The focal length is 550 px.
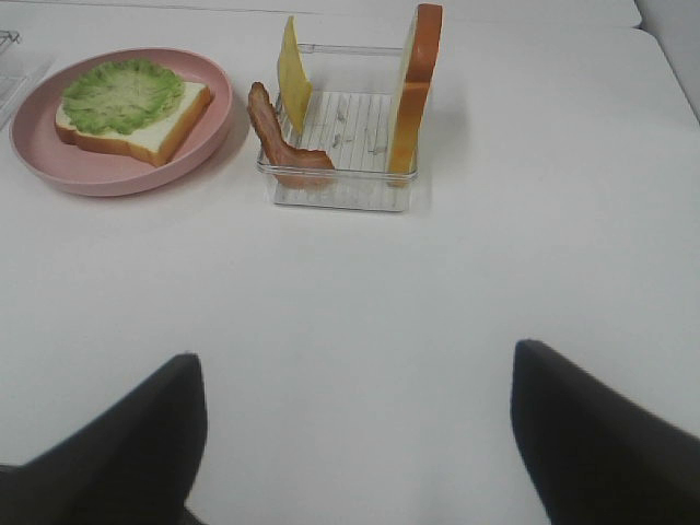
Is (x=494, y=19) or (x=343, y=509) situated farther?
(x=494, y=19)

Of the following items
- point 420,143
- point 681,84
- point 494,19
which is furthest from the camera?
point 494,19

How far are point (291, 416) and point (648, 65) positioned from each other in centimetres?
54.2

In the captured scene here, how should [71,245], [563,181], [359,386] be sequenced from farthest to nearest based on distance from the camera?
[563,181] → [71,245] → [359,386]

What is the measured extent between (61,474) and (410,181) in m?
0.39

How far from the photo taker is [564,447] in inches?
3.79

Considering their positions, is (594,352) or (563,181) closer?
(594,352)

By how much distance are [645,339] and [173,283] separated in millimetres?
353

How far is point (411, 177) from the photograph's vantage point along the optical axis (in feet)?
1.45

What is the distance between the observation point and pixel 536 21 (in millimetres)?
670

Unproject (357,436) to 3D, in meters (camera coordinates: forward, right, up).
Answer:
(0.351, 0.005, -0.124)

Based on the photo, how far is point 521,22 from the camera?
0.67 m

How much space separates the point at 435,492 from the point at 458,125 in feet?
1.16

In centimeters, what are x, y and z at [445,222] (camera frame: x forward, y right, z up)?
(46.7, 8.2, 1.7)

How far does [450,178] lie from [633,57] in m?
0.30

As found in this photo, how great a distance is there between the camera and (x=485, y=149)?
0.53m

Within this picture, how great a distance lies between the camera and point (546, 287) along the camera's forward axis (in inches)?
16.67

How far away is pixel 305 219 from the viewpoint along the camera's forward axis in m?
0.47

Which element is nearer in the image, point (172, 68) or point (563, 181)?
point (563, 181)

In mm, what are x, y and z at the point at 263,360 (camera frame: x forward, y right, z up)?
(386, -61, -83)

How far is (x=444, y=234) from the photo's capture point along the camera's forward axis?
0.46 meters

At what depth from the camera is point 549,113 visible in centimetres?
56.0

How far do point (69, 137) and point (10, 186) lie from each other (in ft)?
0.22
